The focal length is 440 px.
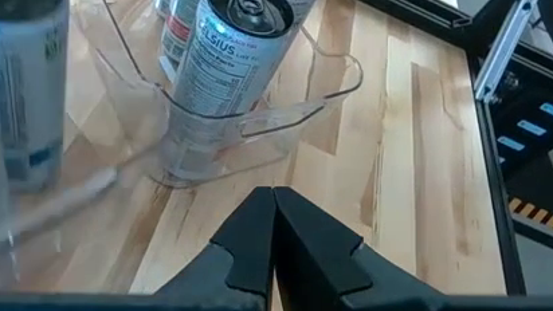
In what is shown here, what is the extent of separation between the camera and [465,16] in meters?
0.675

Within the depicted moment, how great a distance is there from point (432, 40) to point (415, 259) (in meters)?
0.369

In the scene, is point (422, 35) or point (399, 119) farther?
point (422, 35)

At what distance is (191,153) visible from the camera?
319 mm

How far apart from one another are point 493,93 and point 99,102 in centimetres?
50.9

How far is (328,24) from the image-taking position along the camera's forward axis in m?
0.563

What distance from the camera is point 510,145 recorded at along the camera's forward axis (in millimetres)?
771

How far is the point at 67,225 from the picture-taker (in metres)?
0.293

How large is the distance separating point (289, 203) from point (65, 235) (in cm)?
24.8

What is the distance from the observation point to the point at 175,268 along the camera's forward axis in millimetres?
308

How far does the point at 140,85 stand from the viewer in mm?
387

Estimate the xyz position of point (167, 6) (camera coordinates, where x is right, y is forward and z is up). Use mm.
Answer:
(-113, 434, 155)

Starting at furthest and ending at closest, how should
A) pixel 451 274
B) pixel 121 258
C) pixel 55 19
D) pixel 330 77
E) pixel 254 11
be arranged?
pixel 330 77
pixel 451 274
pixel 121 258
pixel 254 11
pixel 55 19

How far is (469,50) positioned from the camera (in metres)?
0.658

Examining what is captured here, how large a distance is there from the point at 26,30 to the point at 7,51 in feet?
0.046

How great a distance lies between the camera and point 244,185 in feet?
1.218

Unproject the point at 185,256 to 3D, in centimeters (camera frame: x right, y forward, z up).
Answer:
(-6.7, 31.6, -7.4)

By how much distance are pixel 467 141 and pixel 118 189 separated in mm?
407

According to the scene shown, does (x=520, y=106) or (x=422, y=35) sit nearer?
(x=422, y=35)

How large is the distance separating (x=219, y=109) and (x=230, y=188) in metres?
0.109

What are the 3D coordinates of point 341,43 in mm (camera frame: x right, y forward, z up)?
(81, 549, 141)

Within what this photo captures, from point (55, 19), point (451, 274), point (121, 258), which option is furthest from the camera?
point (451, 274)
